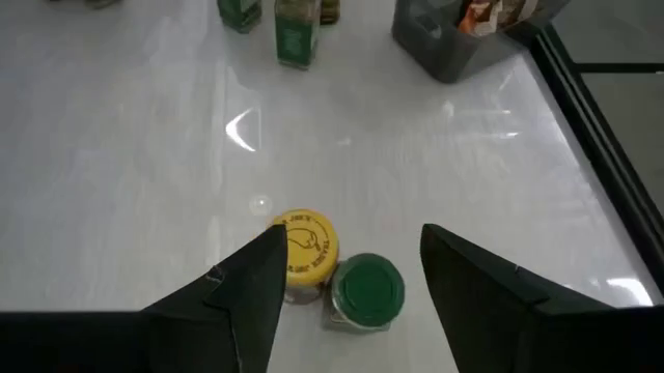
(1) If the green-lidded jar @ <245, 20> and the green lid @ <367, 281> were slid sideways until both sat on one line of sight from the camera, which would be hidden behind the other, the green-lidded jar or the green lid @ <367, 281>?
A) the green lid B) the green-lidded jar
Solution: B
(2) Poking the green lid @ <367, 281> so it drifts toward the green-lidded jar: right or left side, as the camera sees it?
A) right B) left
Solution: A
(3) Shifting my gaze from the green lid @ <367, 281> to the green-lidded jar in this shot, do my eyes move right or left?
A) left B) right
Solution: A
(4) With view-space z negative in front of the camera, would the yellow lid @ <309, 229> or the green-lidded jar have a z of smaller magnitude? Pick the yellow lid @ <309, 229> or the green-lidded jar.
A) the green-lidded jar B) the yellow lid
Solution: B
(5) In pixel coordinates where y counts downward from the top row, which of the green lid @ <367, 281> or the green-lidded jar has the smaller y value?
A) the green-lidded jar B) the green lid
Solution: A
